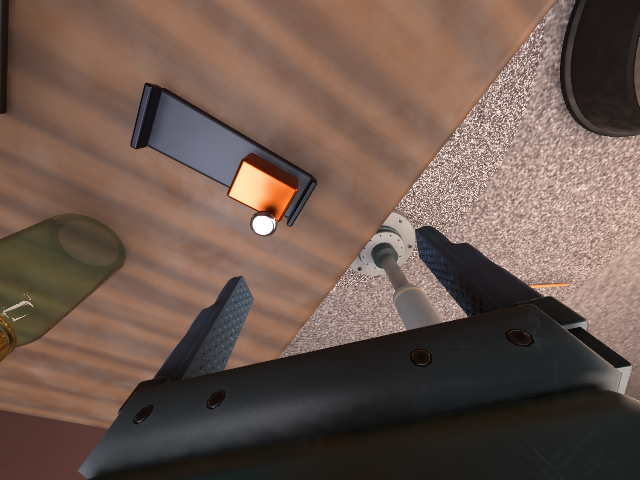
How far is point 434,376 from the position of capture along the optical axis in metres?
0.05

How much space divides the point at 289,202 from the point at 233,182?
47 millimetres

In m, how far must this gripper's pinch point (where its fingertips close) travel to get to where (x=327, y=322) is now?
1.47

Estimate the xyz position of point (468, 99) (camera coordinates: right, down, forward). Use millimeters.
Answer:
(133, -126, 213)

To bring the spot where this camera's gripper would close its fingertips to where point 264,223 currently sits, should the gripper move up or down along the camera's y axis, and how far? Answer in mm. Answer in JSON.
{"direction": "up", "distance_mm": 30}

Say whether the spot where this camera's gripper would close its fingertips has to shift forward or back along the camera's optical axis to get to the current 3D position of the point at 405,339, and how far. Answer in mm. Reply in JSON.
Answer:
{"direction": "back", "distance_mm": 93}

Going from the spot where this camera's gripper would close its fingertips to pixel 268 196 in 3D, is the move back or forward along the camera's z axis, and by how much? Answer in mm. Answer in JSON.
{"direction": "forward", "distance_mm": 46}

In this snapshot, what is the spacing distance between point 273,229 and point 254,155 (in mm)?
68

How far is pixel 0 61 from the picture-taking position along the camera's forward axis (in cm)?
17.6

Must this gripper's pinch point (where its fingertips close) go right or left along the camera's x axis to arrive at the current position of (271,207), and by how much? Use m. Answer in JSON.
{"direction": "left", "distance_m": 0.047}

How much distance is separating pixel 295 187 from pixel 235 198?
0.166ft

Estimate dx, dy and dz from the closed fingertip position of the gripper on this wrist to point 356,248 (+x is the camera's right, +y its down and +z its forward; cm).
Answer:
(3.7, -0.7, 12.9)

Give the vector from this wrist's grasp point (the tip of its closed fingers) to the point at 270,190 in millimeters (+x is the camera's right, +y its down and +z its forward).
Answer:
(-46, -57, 44)

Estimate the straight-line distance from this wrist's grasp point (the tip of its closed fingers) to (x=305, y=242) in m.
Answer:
0.12

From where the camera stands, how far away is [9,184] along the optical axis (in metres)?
0.22

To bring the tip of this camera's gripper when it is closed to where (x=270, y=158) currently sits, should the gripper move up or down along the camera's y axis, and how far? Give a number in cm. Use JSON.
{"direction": "up", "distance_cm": 9.2}

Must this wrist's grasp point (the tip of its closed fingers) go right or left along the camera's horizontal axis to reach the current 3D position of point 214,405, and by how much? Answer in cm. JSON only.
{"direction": "left", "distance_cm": 3.1}

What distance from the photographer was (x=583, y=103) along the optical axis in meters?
0.96

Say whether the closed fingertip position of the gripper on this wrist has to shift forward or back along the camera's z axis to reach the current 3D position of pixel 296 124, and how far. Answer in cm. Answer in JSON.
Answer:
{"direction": "forward", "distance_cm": 6.2}

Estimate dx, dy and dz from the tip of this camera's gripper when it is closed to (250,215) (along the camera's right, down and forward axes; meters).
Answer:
(-0.079, -0.043, 0.101)
